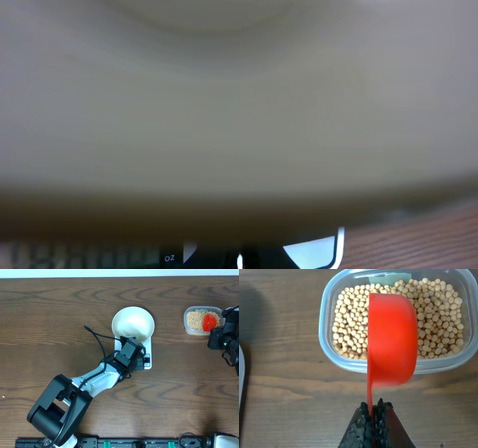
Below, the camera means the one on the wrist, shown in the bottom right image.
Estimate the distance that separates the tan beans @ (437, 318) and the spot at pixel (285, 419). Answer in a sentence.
The spot at pixel (285, 419) lies at a distance from the tan beans @ (437, 318) of about 225 millimeters.

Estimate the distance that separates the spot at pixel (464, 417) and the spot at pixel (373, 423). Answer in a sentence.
The spot at pixel (373, 423) lies at a distance from the spot at pixel (464, 417) of about 192 millimeters.

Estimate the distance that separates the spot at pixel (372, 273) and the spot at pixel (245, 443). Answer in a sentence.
The spot at pixel (245, 443) lies at a distance from the spot at pixel (372, 273) of about 268 millimeters.

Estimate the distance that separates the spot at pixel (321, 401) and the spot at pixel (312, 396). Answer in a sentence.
The spot at pixel (312, 396) lies at a distance from the spot at pixel (321, 401) of about 13 millimeters.

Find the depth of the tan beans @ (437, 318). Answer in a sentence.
The estimated depth of the tan beans @ (437, 318) from the camera is 213 millimeters.

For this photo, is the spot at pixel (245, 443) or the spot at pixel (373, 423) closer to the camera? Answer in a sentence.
Comparing the spot at pixel (245, 443) with the spot at pixel (373, 423), the nearer to the camera is the spot at pixel (373, 423).

